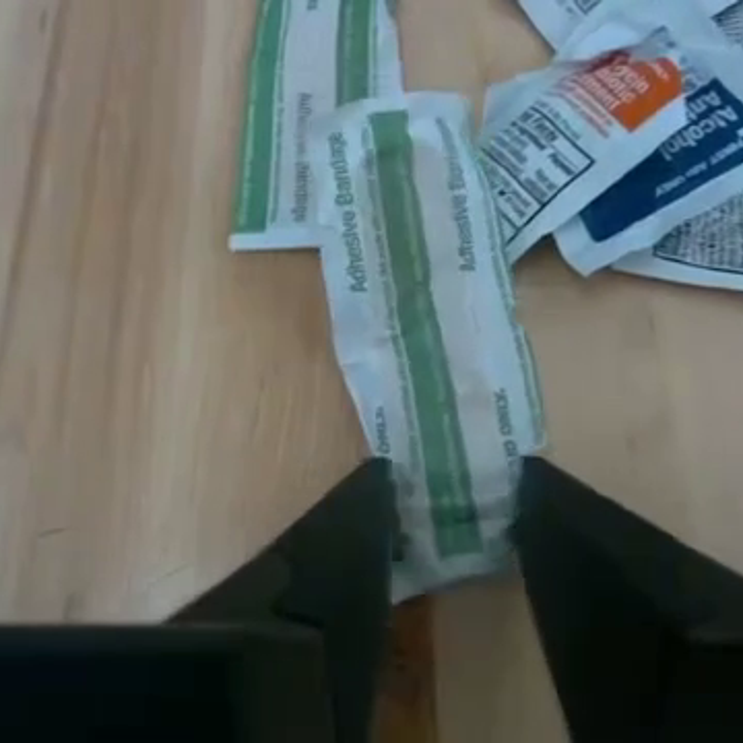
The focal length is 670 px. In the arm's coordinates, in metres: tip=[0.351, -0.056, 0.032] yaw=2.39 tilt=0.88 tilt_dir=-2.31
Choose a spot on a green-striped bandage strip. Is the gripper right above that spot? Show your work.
Green-striped bandage strip: at (430, 339)
Spot straight below the gripper: (458, 493)
Offset right in the image ≈ -0.004 m
Offset up in the image ≈ 0.018 m
Image right, in the arm's axes = (cos(yaw), sin(yaw)) = (cos(2.39), sin(2.39)) = (-0.731, 0.683)
Image up, in the arm's axes = (-sin(yaw), cos(yaw)) = (-0.683, -0.731)
Move = offset right × image right + offset up × image up = -0.004 × (-0.731, 0.683) + 0.018 × (-0.683, -0.731) = (-0.009, -0.016) m
Goal = tip + move = (0.351, -0.056) + (-0.009, -0.016) = (0.342, -0.072) m
Distance to move = √((-0.009)² + (-0.016)²) = 0.018 m
Lined up (within 0.02 m)? 0.018 < 0.02, so yes
